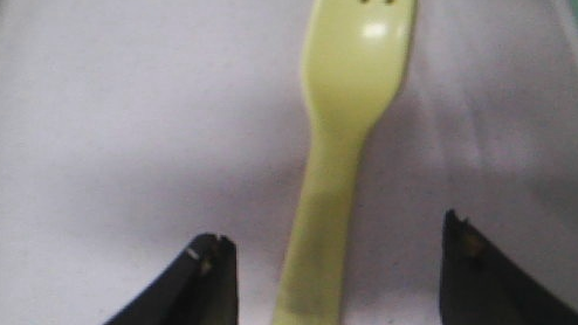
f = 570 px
The lateral move that lines the hand up with the plate seen at 132,122 is 2 inches left.
Your fingertips get to the fork if you move the hand 0 inches right, 1 inch up and 2 inches forward.
